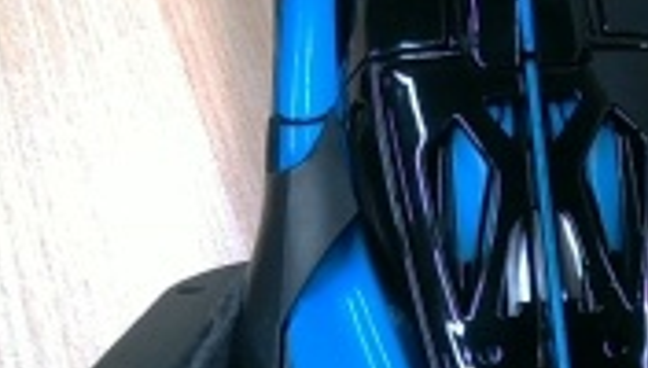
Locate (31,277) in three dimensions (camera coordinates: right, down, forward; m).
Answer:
(-0.041, 0.014, 0.123)

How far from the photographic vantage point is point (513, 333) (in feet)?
0.223

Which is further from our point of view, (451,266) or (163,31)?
(163,31)

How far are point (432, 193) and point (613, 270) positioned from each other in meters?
0.018

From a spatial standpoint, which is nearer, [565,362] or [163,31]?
[565,362]

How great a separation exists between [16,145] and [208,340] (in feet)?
0.233

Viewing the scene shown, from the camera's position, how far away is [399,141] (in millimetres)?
77

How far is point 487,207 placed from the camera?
0.073 meters

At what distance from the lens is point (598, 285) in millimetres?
68

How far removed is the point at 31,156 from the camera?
0.442 feet

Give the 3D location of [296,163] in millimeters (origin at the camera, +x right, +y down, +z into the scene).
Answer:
(-2, -2, 83)

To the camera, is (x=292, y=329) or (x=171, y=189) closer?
(x=292, y=329)

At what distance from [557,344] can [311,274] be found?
24 millimetres

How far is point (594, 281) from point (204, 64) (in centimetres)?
8.7

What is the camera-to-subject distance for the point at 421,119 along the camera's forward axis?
0.077 meters

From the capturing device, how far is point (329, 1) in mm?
94

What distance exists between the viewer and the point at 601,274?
69mm

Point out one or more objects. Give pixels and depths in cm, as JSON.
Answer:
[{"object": "car", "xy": [535, 90], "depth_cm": 7.6}]
